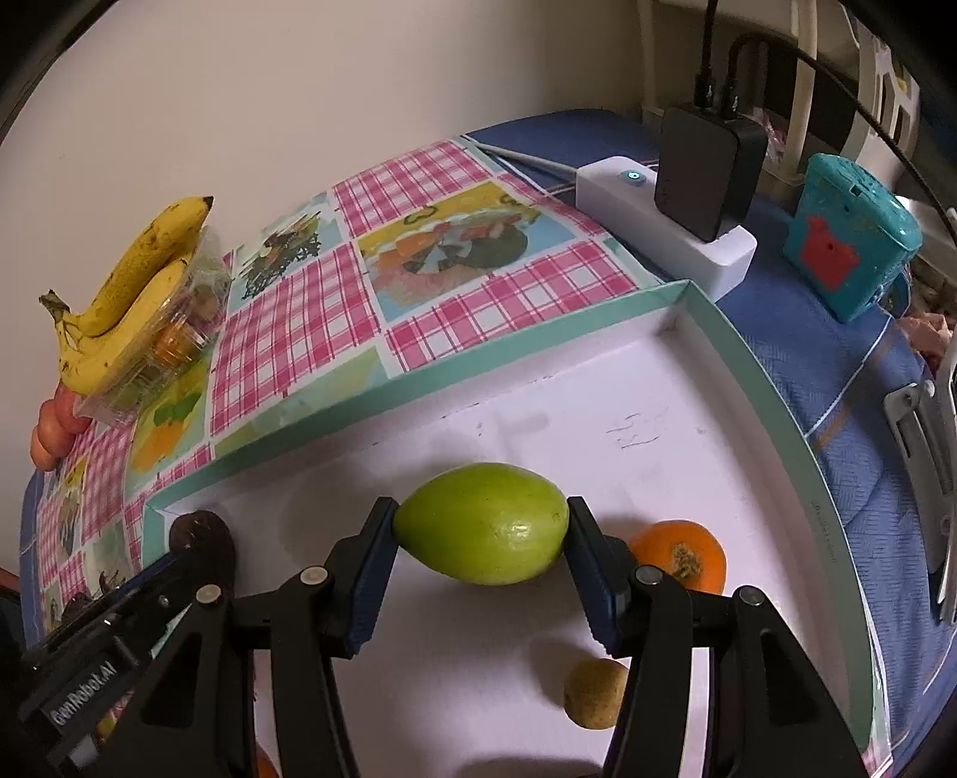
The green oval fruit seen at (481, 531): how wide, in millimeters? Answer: Roughly 48mm
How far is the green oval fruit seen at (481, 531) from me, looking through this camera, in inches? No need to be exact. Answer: Roughly 4in
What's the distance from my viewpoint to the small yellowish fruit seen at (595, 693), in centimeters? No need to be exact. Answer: Roughly 8cm
